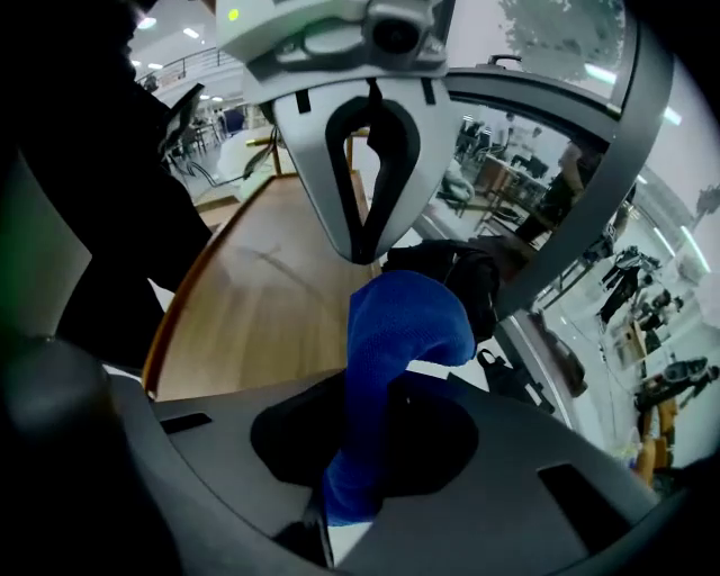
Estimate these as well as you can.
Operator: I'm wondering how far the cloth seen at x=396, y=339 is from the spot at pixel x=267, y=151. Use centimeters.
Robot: 135.3 centimeters
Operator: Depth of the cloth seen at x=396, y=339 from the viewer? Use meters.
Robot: 0.084 meters
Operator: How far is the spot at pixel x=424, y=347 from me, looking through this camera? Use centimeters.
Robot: 8.6 centimeters
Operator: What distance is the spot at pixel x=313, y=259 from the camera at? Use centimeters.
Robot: 24.2 centimeters
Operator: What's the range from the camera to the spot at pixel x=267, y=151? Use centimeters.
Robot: 83.6 centimeters
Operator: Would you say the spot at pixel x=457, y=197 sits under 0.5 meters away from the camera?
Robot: nope
